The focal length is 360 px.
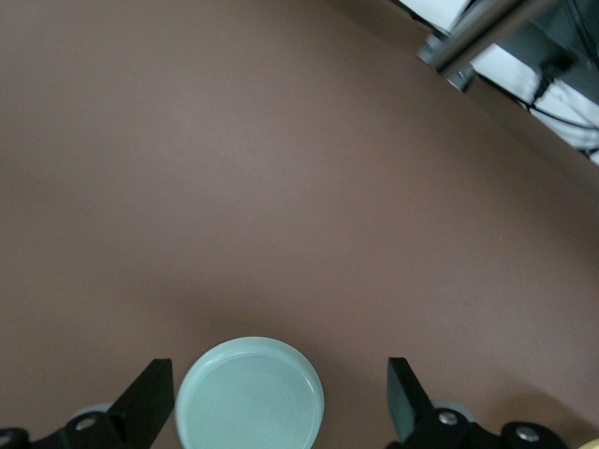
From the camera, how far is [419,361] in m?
0.48

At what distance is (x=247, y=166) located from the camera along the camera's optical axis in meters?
0.45

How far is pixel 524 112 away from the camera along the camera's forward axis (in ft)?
1.62

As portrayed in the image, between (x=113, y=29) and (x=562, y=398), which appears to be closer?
(x=113, y=29)

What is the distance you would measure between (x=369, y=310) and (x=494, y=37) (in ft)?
1.11

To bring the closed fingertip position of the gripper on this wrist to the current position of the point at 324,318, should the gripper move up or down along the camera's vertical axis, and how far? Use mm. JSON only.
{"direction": "down", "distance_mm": 52}

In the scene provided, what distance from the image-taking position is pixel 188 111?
0.44 m

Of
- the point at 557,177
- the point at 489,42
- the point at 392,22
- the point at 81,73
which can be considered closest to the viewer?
the point at 489,42

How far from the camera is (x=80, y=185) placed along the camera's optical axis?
42.5 cm

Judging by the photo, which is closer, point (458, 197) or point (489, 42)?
point (489, 42)

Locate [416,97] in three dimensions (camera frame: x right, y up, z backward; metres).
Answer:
(0.149, 0.172, -0.475)

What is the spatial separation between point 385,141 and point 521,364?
0.36 meters

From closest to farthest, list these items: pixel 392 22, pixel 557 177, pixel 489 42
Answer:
pixel 489 42 → pixel 392 22 → pixel 557 177

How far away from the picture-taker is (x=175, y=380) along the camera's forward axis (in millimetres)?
439

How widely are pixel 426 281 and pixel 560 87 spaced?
328mm

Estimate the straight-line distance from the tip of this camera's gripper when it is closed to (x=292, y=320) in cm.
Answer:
29.7

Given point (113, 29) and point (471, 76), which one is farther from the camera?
point (471, 76)

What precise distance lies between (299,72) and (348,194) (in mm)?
166

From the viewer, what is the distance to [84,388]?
1.396ft

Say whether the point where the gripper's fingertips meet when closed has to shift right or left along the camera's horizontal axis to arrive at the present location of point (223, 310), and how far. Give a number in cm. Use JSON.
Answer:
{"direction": "left", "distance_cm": 8.7}

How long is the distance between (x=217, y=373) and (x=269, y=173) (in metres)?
0.25

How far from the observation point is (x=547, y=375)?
502 millimetres

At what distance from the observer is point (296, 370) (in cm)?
43.4

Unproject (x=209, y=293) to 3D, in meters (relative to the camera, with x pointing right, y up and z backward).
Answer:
(-0.114, -0.079, -0.444)

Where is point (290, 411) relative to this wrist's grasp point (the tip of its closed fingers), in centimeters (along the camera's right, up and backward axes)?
(-0.4, -15.8, -27.0)

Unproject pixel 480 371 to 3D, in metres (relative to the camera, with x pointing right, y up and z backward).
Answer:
(0.242, -0.195, -0.490)

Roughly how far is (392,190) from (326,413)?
30.1cm
